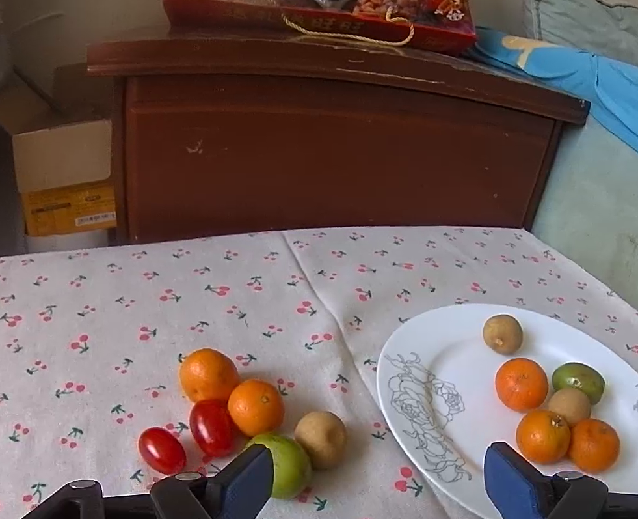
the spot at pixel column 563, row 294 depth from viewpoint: 16.2 in
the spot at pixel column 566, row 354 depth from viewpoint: 12.5 in
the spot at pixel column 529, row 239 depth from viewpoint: 19.8 in
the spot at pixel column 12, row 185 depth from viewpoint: 20.1 in
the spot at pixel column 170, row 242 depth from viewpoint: 15.7 in
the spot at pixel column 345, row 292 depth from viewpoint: 13.9 in
